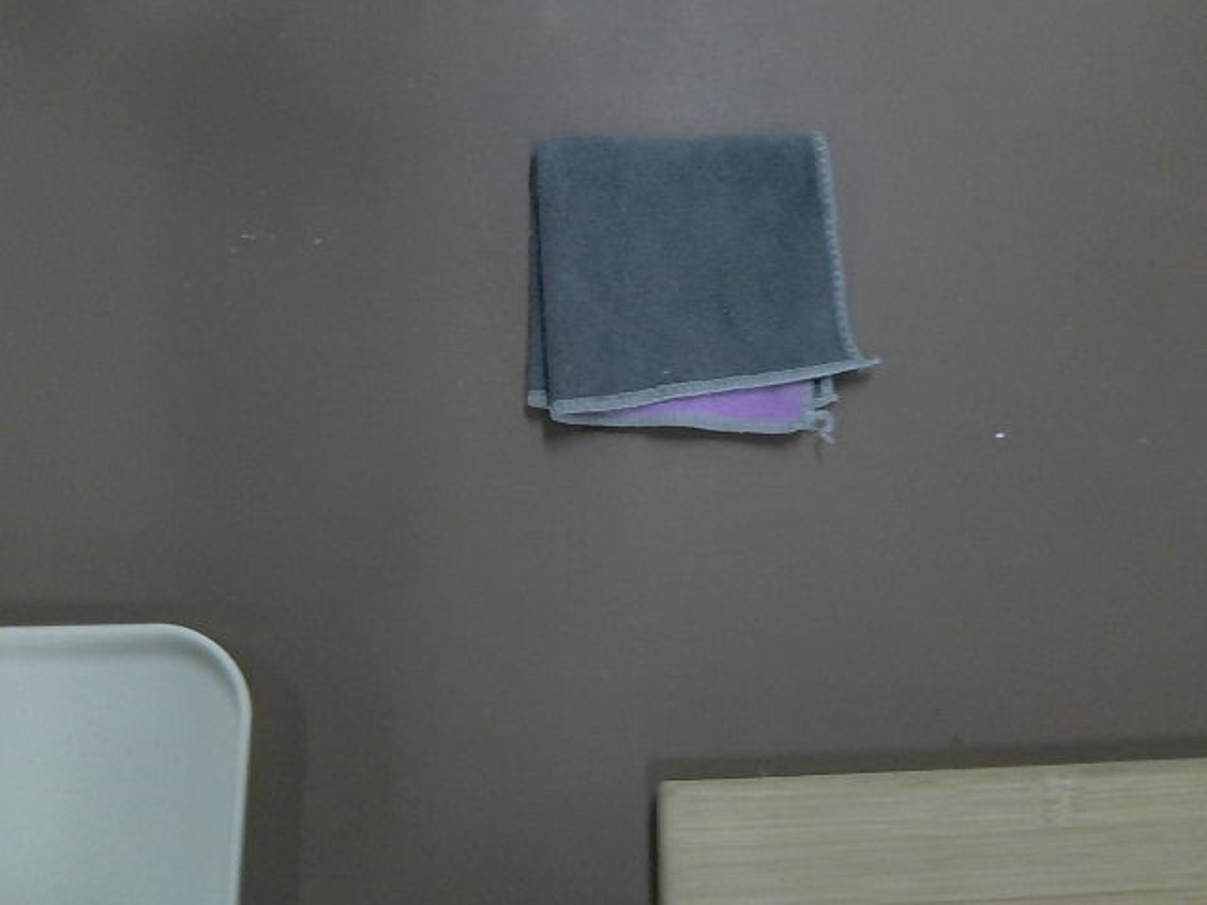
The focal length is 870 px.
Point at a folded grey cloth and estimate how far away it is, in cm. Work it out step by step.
Pixel: (683, 272)
Endpoints: (531, 280), (844, 289)
Size in pixels = √((844 - 531)² + (289 - 280)²) = 313 px
Real size ≈ 12.9 cm
Depth = focal length × real size / size in pixels = 870 × 12.9 / 313 = 35.9 cm
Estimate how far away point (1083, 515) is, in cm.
35.6
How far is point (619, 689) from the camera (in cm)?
32.8
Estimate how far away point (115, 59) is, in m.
0.369
